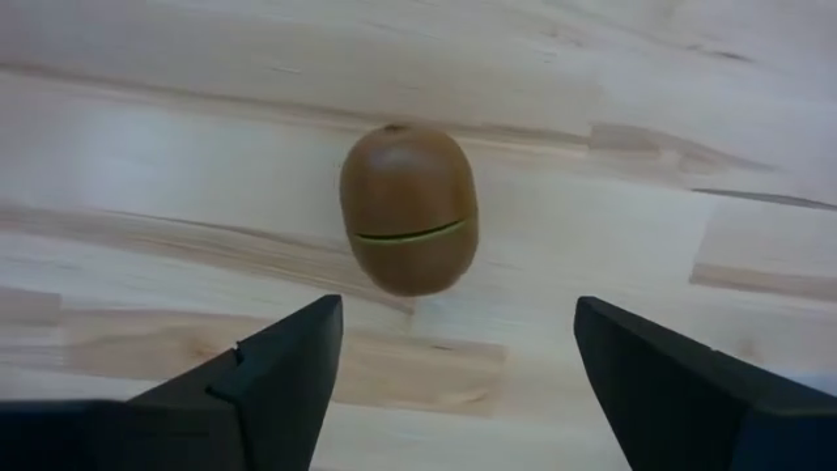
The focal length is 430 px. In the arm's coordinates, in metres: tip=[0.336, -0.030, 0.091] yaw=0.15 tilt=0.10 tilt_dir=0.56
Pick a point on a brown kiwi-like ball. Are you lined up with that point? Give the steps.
Brown kiwi-like ball: at (408, 194)
Where the gripper would land: (422, 208)
Offset right in the picture ≈ -0.009 m
Offset up in the picture ≈ 0.018 m
Picture right, in the arm's axes = (cos(yaw), sin(yaw)) = (cos(0.15), sin(0.15)) = (0.989, 0.149)
Picture up, in the arm's axes = (-sin(yaw), cos(yaw)) = (-0.149, 0.989)
Move = offset right × picture right + offset up × picture up = -0.009 × (0.989, 0.149) + 0.018 × (-0.149, 0.989) = (-0.012, 0.016) m
New position = tip + move = (0.336, -0.030) + (-0.012, 0.016) = (0.324, -0.014) m
Distance to move = √((-0.012)² + 0.016²) = 0.02000 m
Lined up (within 0.02 m)? 0.02000 ≥ 0.02, so no
